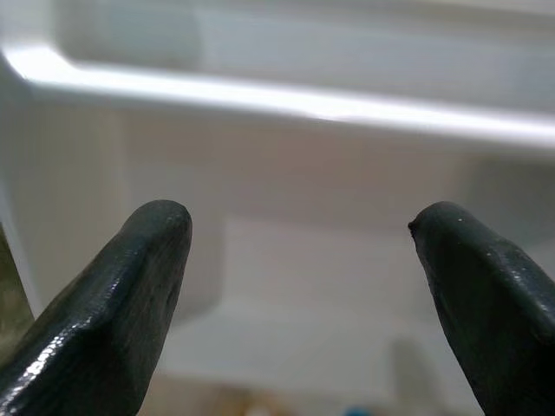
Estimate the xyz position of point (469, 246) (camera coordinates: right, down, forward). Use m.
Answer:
(0.041, 0.009, 0.074)

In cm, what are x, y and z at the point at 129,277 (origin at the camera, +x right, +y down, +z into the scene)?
(-2.7, 1.3, 6.3)

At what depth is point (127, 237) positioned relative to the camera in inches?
2.83

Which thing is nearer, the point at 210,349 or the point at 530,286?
the point at 530,286

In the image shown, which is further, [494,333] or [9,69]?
[9,69]

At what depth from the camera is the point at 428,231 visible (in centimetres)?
9.2

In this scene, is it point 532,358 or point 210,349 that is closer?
point 532,358

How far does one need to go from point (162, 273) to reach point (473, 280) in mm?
67

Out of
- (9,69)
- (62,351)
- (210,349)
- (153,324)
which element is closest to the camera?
(62,351)

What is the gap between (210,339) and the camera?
26.9 centimetres

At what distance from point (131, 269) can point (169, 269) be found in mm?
17

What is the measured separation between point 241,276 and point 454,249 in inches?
8.32

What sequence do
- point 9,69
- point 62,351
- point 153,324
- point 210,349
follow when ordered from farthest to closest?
point 210,349
point 9,69
point 153,324
point 62,351

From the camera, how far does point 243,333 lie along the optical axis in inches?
10.88

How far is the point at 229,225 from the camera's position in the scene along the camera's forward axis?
250 millimetres

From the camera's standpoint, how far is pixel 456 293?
0.079m

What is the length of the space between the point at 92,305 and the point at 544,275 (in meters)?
0.080

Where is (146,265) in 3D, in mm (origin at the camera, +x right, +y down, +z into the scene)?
(-25, 12, 67)

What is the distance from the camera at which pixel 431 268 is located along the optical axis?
91 millimetres

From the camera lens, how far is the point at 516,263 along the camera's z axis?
0.214 feet

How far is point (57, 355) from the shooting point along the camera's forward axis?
51 millimetres

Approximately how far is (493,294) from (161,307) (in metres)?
0.069
